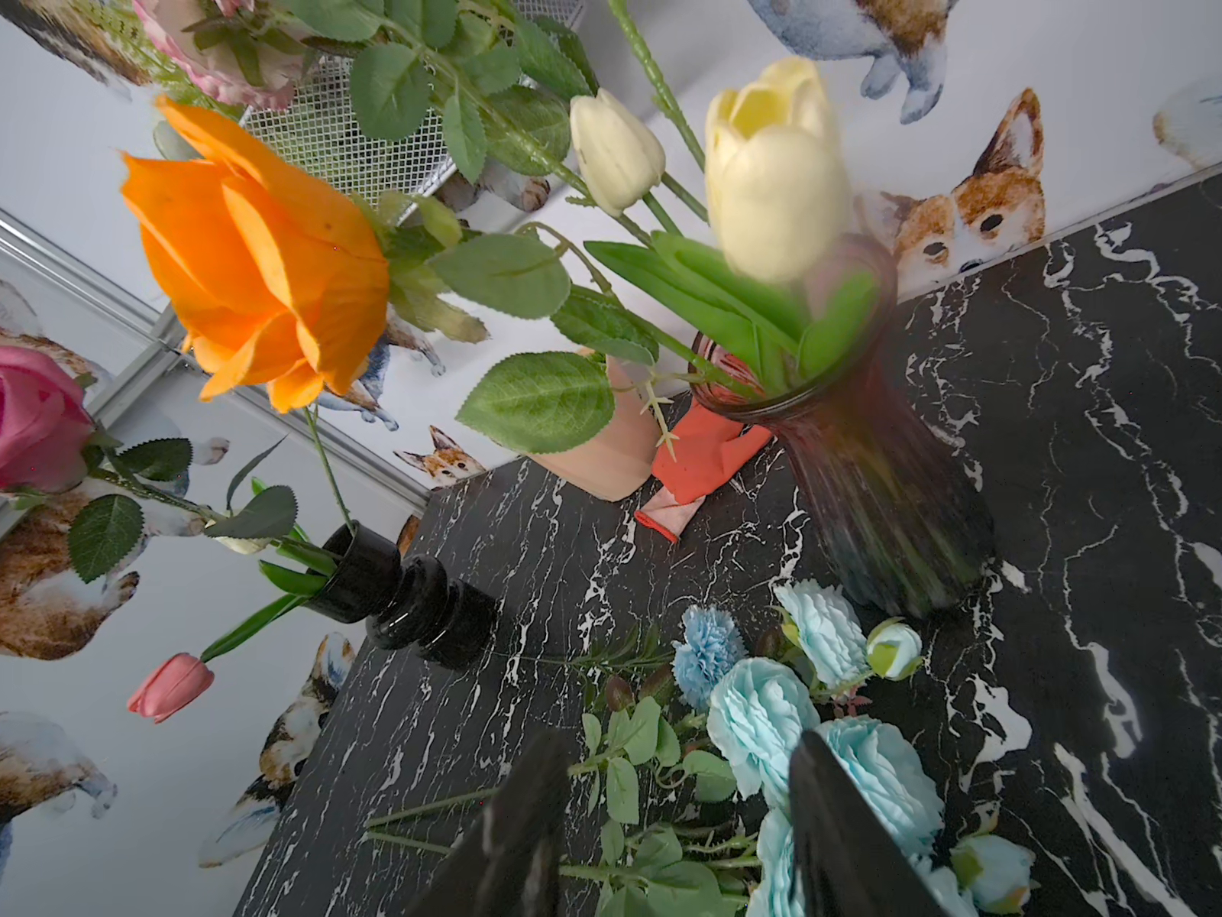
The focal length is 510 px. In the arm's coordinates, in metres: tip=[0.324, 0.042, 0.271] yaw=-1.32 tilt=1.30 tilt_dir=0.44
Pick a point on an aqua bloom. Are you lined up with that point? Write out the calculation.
Aqua bloom: pixel (874, 753)
Spot straight below the gripper: (989, 912)
Error right in the picture ≈ -0.020 m
Error up in the picture ≈ 0.055 m
Picture right, in the arm's axes = (cos(yaw), sin(yaw)) = (cos(-1.32), sin(-1.32)) = (0.248, -0.969)
Picture up, in the arm's axes = (-sin(yaw), cos(yaw)) = (0.969, 0.248)
Move = error right × picture right + error up × picture up = -0.020 × (0.248, -0.969) + 0.055 × (0.969, 0.248) = (0.048, 0.033) m
Goal = tip + move = (0.324, 0.042) + (0.048, 0.033) = (0.372, 0.075) m
Length of the move = √(0.048² + 0.033²) = 0.058 m
Lined up (within 0.02 m)? 0.058 ≥ 0.02, so no
